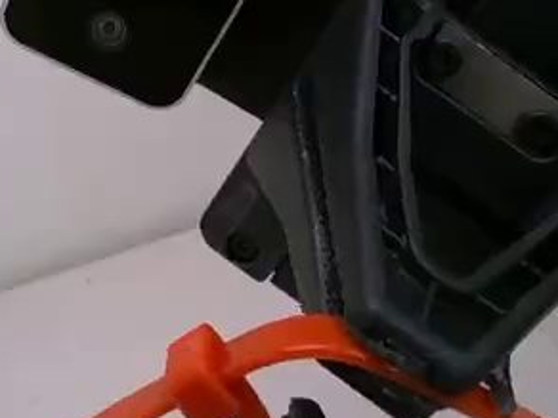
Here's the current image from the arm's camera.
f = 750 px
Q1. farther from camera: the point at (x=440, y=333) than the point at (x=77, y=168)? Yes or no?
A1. no

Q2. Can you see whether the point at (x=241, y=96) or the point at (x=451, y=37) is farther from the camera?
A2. the point at (x=241, y=96)

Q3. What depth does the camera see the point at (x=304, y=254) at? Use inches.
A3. 3.9 inches

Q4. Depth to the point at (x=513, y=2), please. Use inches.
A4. 5.6 inches

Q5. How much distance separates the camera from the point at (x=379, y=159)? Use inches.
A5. 3.8 inches

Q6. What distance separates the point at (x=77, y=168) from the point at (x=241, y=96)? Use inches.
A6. 28.7 inches

